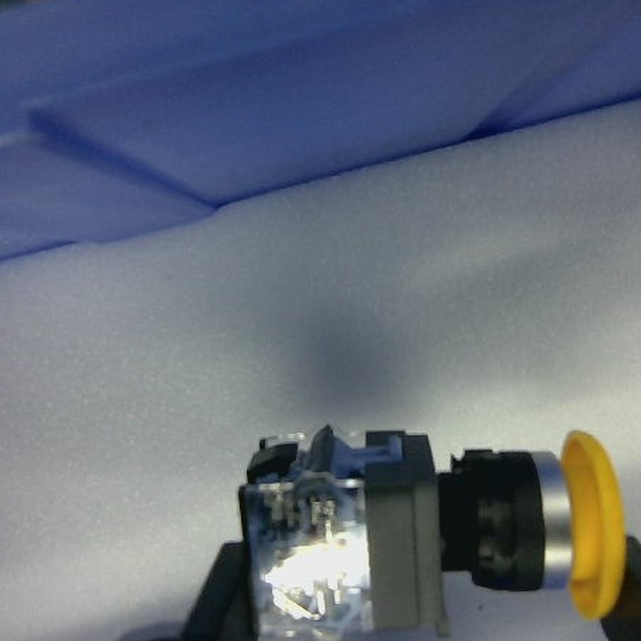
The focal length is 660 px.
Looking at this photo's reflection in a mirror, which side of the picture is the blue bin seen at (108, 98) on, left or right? right
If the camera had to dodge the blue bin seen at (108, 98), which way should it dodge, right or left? right
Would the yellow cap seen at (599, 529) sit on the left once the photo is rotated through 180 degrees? yes
